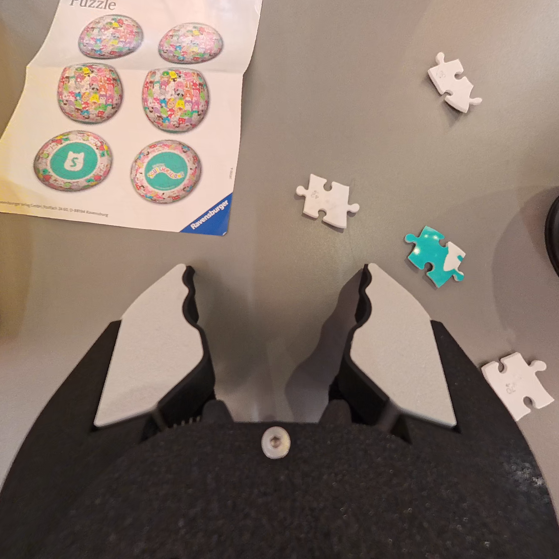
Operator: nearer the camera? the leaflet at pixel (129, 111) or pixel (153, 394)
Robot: Pixel (153, 394) is closest.
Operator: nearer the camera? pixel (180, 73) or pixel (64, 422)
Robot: Pixel (64, 422) is closest.
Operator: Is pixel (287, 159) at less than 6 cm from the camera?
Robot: No.
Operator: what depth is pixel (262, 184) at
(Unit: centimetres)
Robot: I'd say 15.0 cm.
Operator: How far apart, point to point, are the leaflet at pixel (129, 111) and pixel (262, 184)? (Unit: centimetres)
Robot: Just about 10.3 cm.
